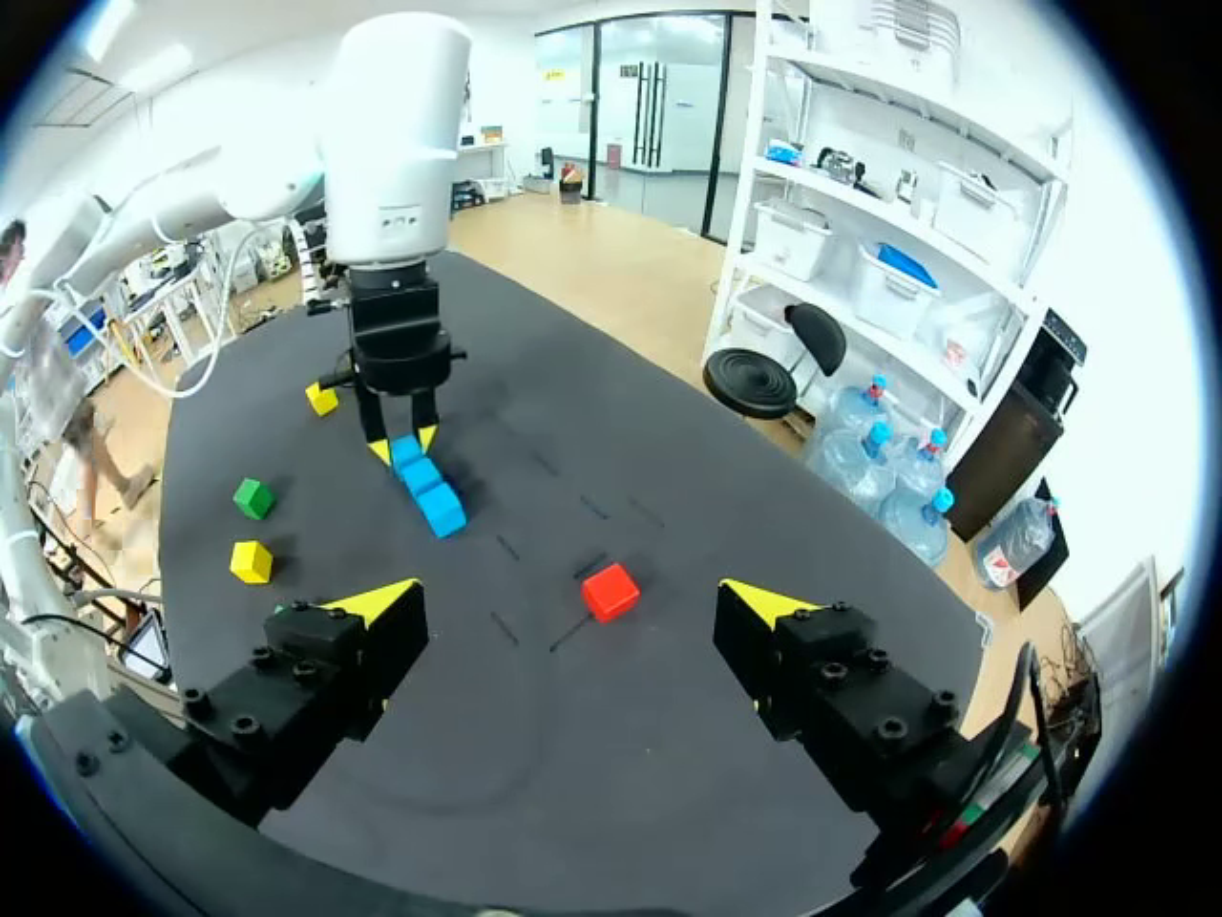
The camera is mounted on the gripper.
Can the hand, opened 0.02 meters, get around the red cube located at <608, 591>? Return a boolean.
false
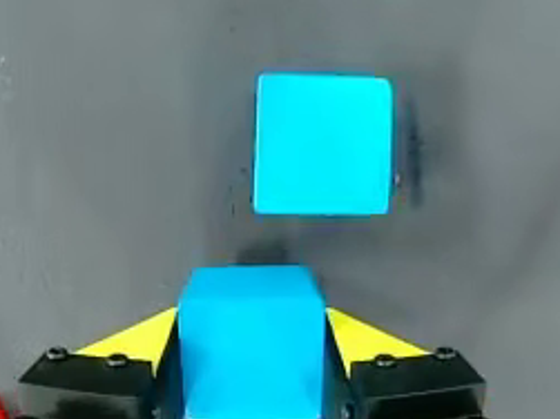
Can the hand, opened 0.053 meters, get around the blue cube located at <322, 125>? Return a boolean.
true
